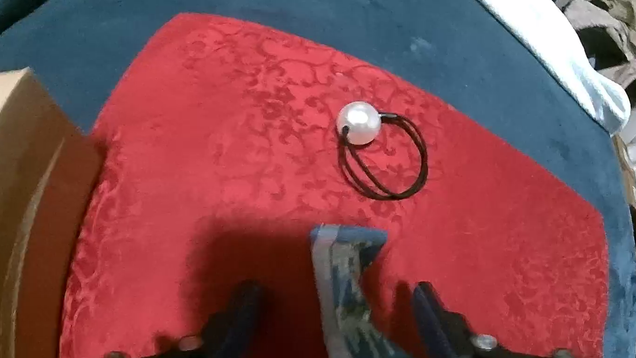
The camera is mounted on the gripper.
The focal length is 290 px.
### The pale folded towel near (544, 28) is fixed in place; which horizontal direction should the red cloth near (259, 145) be shifted to reach it?
right

### Is the white pearl bead near (359, 129) narrow enough to go between the gripper's fingers at their full opening of 3.4 centimeters?
yes

### With respect to the picture, does the white pearl bead near (359, 129) head down or up to reach the pale folded towel near (544, 28)?
up

### Measured from the camera, is the pale folded towel near (544, 28) farther or closer than the white pearl bead near (359, 129)?
farther

### Does the red cloth near (259, 145) need to move down or up in the image so that it reaches the pale folded towel near (544, 28)?
up

